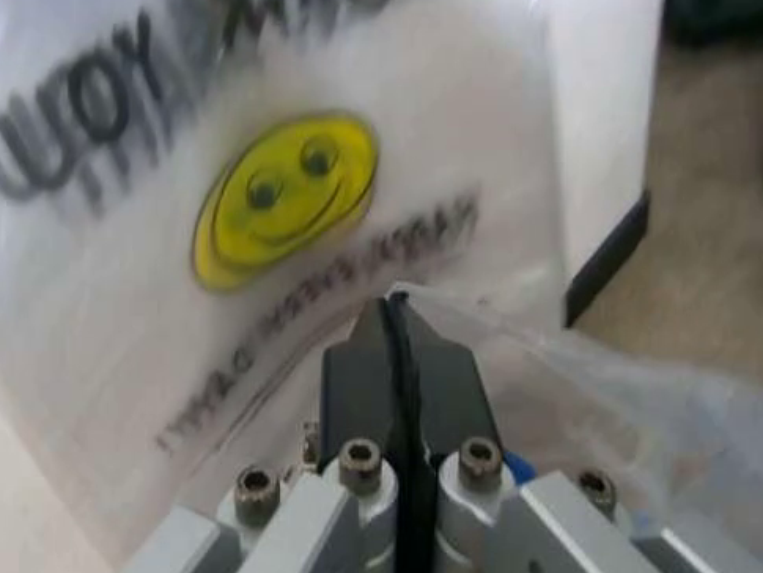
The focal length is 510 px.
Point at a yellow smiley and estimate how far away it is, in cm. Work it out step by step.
Pixel: (302, 180)
Edges: (194, 239), (375, 144)
Apparent span = √((375 − 194)² + (239 − 144)²) = 204 px
Physical span ≈ 11.4 cm
Depth = focal length × physical span ÷ apparent span = 510 × 11.4 ÷ 204 = 28.5 cm
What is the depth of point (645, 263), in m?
0.701
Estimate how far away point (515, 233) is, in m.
0.344
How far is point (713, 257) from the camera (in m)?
0.676
